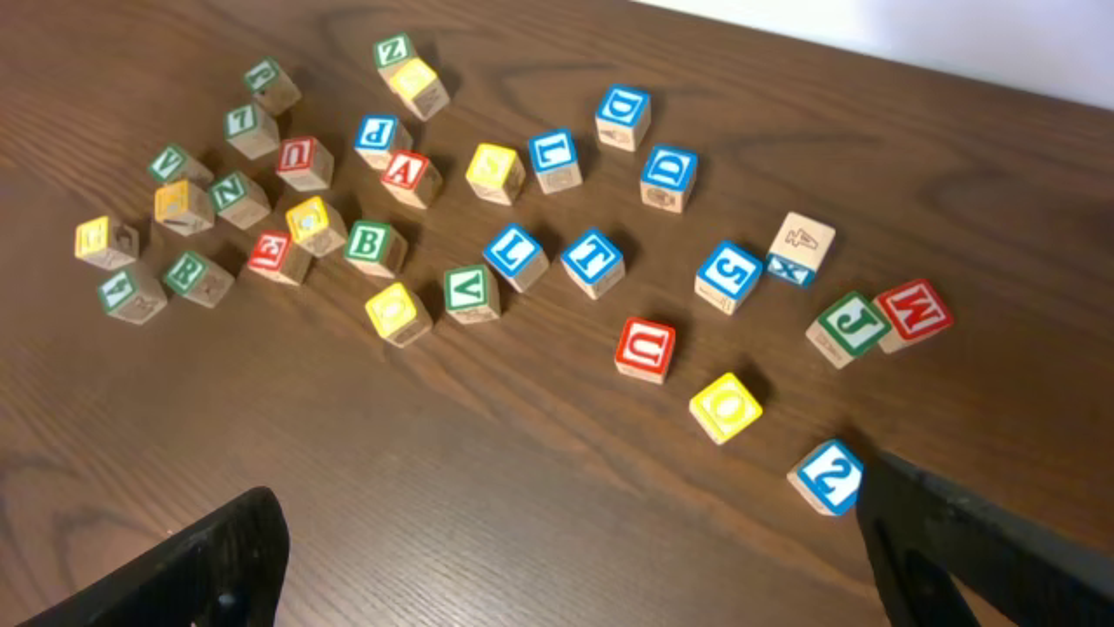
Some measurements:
gripper aperture needed for the green-framed cube at pixel (470, 281)?
A) 0.034 meters
B) 0.068 meters
-> A
With the gripper opened to 0.02 meters, will the yellow-topped cube at pixel (496, 173) fit between the fingers?
A) Yes
B) No
-> B
